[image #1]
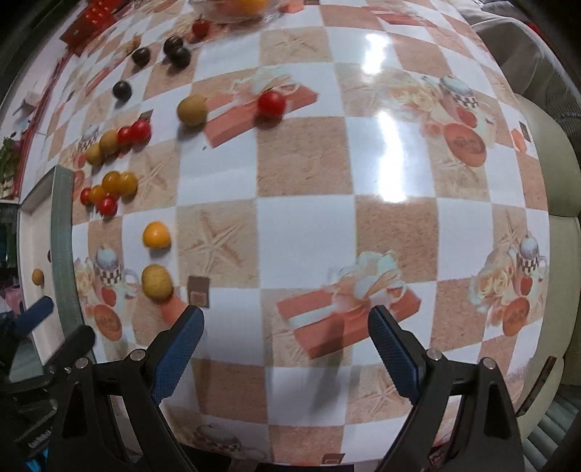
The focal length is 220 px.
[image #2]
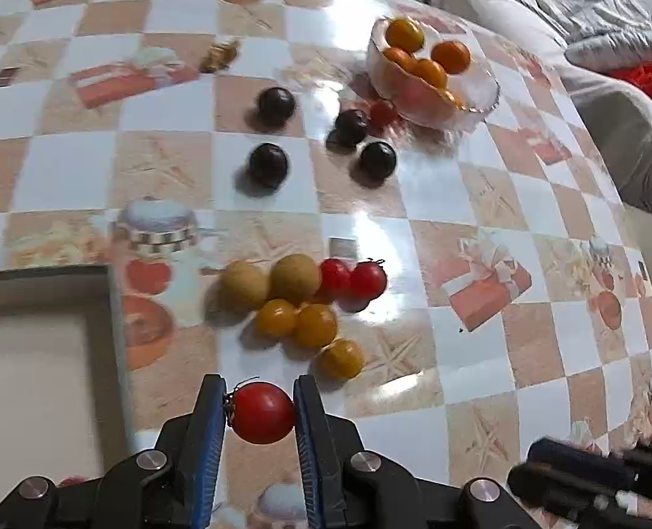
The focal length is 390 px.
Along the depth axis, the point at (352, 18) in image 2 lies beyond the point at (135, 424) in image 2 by 20.3 cm.
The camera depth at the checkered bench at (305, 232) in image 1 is 15.0 cm.
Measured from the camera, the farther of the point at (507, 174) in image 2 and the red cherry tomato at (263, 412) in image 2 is the point at (507, 174) in image 2.
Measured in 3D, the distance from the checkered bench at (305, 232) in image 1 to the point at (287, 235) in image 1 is 1.2 cm.
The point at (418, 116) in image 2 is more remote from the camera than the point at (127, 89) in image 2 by 5.4 cm.
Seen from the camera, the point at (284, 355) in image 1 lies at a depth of 15.4 cm.
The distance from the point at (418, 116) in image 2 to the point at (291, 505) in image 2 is 29.0 cm.
